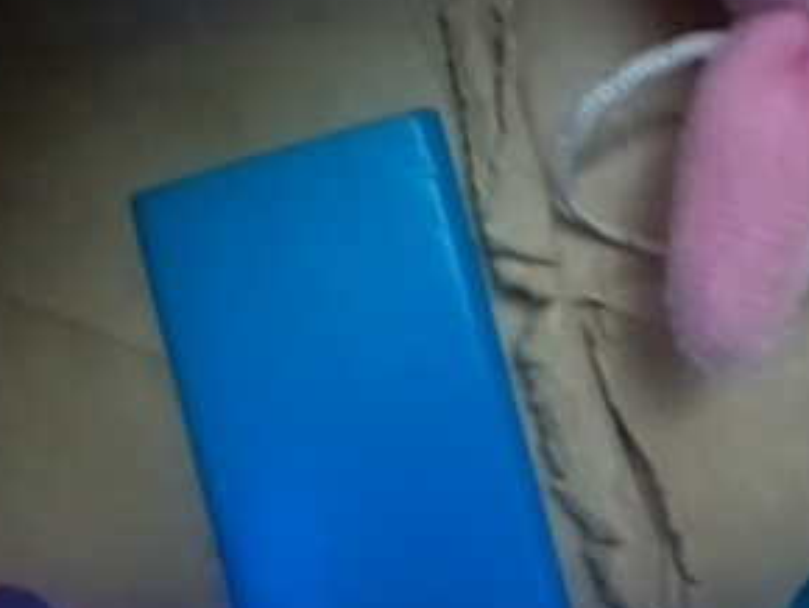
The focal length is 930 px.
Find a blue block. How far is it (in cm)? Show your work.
Location: (369, 511)
Endpoints: (213, 526), (526, 443)
Apparent span = √((526 − 213)² + (526 − 443)²) = 324 px
Real span ≈ 3.7 cm
Distance from the camera = focal length × real span ÷ apparent span = 930 × 3.7 ÷ 324 = 10.6 cm
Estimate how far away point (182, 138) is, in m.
0.121
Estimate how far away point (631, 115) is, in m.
0.115
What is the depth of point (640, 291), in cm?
12.0
